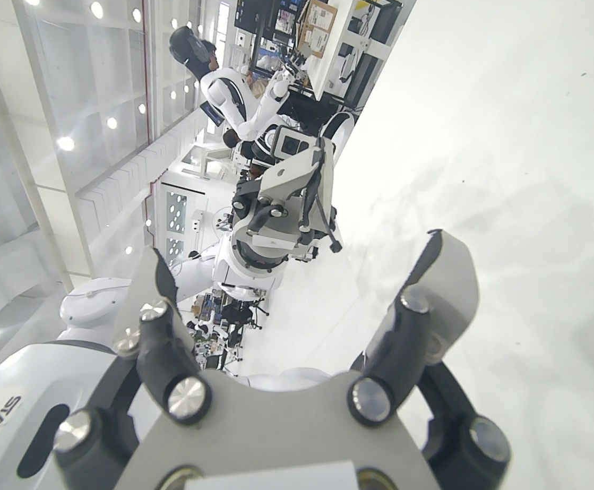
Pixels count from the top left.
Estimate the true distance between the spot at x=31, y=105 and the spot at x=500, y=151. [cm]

461.0

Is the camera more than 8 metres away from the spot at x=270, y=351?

no

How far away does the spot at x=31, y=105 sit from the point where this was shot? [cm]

272.5

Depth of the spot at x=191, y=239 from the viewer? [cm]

577.0

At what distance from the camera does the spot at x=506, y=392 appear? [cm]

16.8

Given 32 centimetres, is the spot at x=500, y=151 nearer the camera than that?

yes

